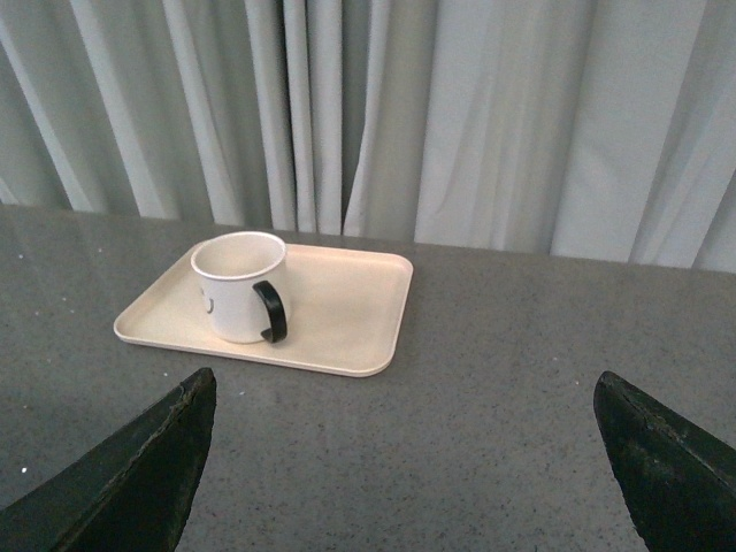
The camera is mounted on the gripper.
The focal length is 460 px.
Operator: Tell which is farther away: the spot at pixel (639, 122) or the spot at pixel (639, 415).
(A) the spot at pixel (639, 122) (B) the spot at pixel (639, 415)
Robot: A
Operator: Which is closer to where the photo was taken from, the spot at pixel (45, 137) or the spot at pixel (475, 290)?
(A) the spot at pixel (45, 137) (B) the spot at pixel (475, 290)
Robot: B
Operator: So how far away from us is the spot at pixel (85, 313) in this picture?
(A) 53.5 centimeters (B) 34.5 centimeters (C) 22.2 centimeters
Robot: A
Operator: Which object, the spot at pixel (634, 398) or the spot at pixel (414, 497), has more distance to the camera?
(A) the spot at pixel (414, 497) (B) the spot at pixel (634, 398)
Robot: A
